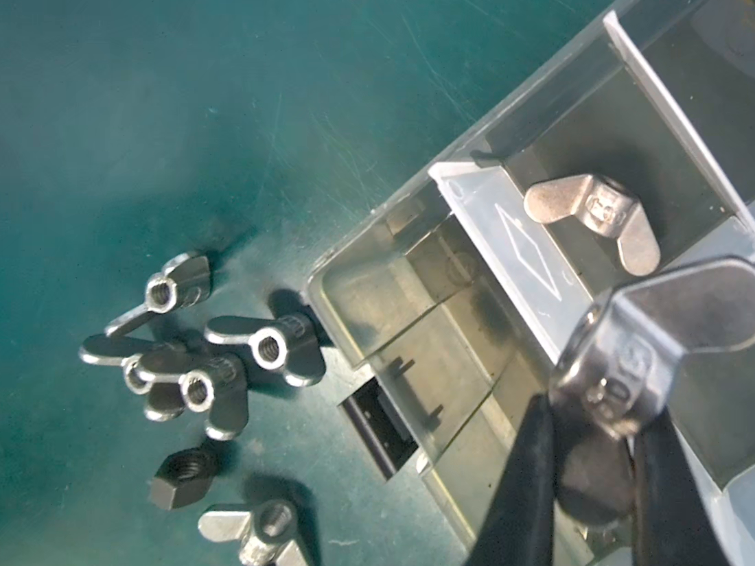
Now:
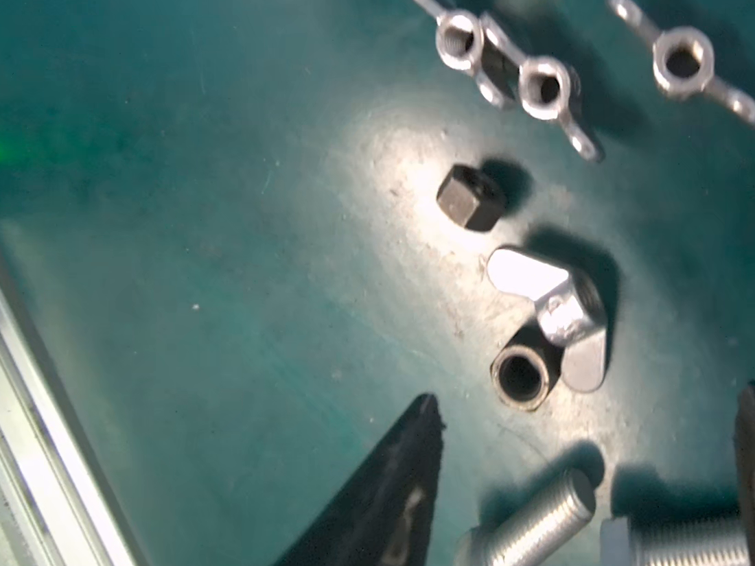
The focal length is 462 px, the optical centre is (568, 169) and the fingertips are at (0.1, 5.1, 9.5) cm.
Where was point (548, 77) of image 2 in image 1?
[198, 382]
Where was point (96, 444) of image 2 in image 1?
out of view
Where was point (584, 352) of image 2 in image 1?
[288, 561]
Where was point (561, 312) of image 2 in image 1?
[249, 545]
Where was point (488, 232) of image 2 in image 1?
[199, 500]
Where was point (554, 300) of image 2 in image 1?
[244, 537]
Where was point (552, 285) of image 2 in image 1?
[241, 527]
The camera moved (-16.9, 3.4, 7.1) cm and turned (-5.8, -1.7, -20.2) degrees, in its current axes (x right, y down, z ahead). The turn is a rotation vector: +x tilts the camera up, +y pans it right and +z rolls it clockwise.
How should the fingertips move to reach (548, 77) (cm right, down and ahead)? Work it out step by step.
In image 1: (198, 382)
Lens distortion: small
Corrected for the turn = (198, 382) rotated by (5.8, 1.7, 20.2) degrees = (189, 195)
Disparity in x = 189 − 548 = -359 px
Pixels from centre = 189 − 568 = -379 px
Depth = (focal length × move right − pixels from centre × move ahead) ÷ disparity = (462 × (-16.9) − (-379) × 7.1) ÷ (-359) = (-7807.8 − (-2690.9)) ÷ (-359) = -5116.9 ÷ (-359) = 14.3 cm
Right of the camera = (x − centre x) × depth ÷ focal length = (548 − 568) × 14.3 ÷ 462 = -0.6 cm
Down from the camera = (y − centre y) × depth ÷ focal length = (77 − 169) × 14.3 ÷ 462 = -2.8 cm
From the fingertips = (right, down, depth) − fingertips = (-0.6, -2.8, 14.3) − (0.1, 5.1, 9.5) = (-0.7, -7.9, 4.8) cm
Would closing now pinch that exact spot? no
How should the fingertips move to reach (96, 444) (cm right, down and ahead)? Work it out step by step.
In image 1: out of view, so can't triangulate
Depth ≈ 21.7 cm
Right of the camera ≈ -22.2 cm
Down from the camera ≈ 12.1 cm
From the fingertips = (right, down, depth) − fingertips = (-22.2, 12.1, 21.7) − (0.1, 5.1, 9.5) = (-22.3, 7.0, 12.2) cm
Would closing now pinch that exact spot? no
